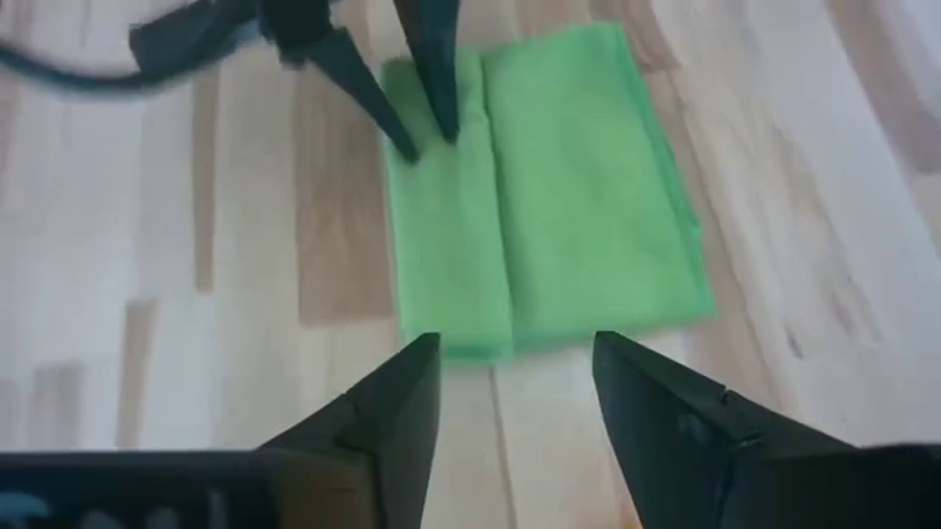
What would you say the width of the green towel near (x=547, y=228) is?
0.148 m
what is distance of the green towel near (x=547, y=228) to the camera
0.240 m
